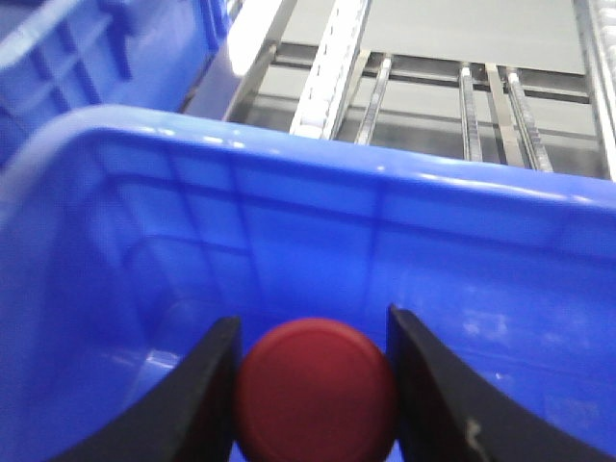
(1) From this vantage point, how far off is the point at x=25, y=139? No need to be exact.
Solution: 10 inches.
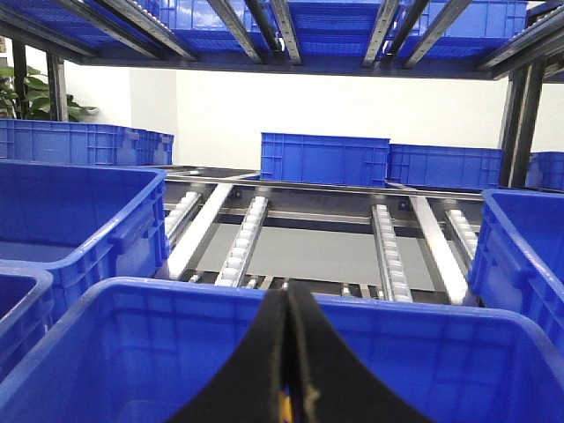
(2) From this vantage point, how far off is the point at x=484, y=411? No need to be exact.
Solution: 18 inches.
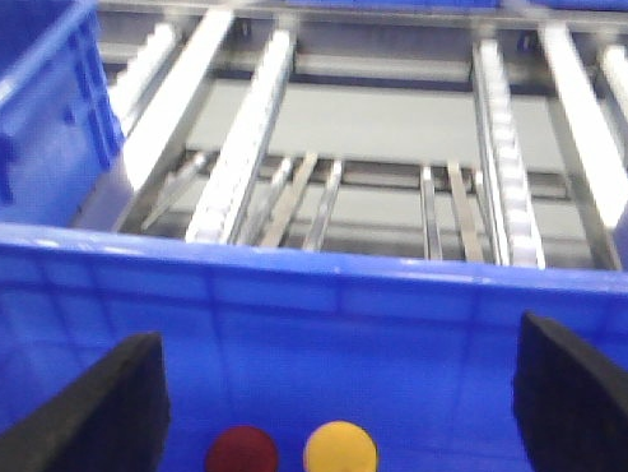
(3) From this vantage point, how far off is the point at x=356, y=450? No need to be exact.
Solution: 13 inches.
